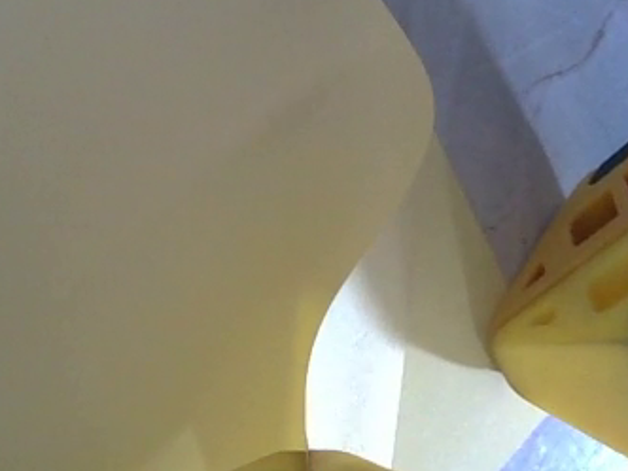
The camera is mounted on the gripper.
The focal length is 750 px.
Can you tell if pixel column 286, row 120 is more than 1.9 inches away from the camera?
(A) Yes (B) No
A

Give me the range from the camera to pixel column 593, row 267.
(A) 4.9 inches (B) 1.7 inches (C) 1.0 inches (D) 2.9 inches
A

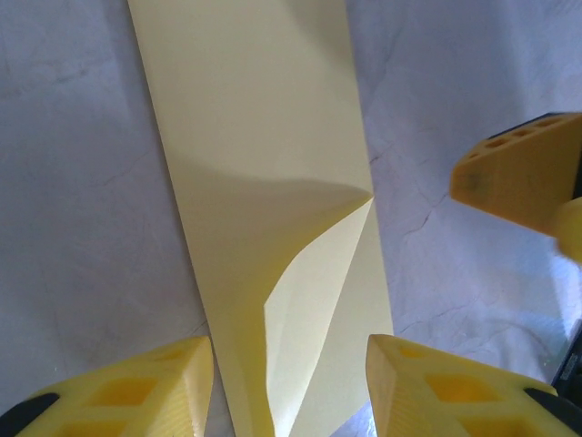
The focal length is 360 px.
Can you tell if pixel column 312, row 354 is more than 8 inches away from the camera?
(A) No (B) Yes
A

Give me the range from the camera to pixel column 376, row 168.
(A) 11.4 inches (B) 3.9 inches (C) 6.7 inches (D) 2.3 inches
C

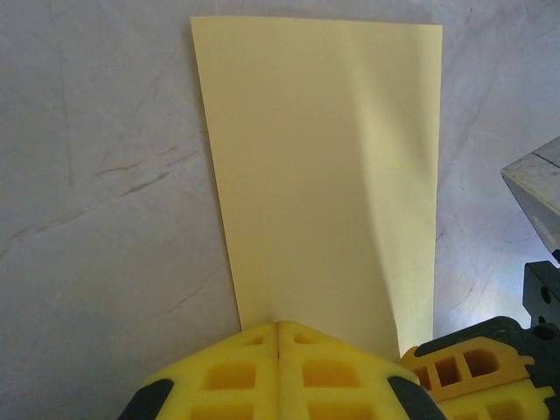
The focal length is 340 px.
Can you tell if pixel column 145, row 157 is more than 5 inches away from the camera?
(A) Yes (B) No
B

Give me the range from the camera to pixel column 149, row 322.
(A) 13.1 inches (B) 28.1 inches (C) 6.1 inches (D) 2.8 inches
D

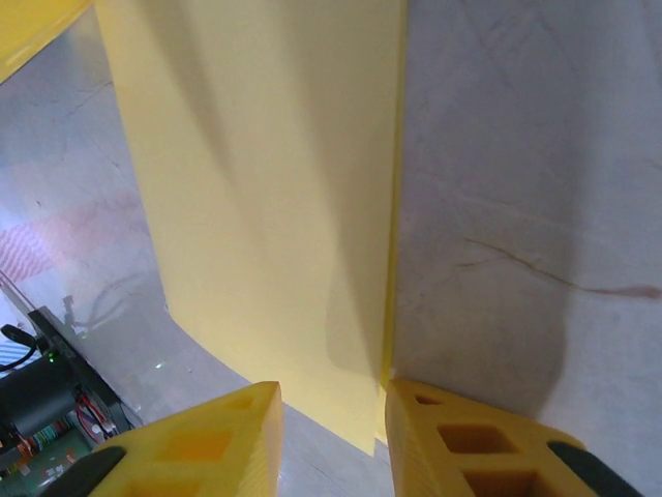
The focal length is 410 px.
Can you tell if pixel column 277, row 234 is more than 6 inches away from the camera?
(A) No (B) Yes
A

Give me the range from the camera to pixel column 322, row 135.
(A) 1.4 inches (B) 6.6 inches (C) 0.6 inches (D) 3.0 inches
D

